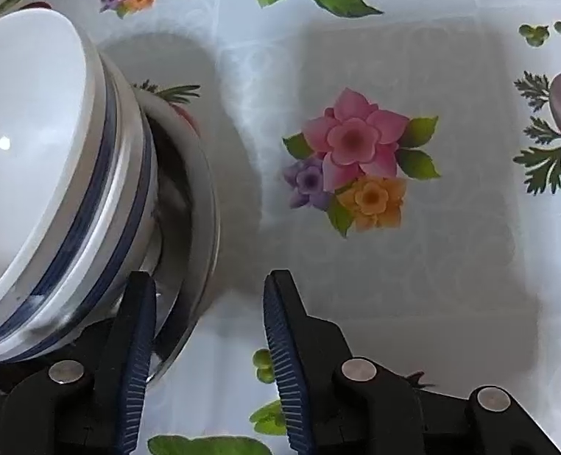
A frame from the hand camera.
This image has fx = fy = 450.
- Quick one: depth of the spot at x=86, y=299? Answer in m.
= 0.11
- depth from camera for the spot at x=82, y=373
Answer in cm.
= 8
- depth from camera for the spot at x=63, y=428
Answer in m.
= 0.07
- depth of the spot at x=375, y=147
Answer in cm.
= 17
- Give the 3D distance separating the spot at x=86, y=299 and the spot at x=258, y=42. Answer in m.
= 0.14
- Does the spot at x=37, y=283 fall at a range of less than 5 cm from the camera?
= No
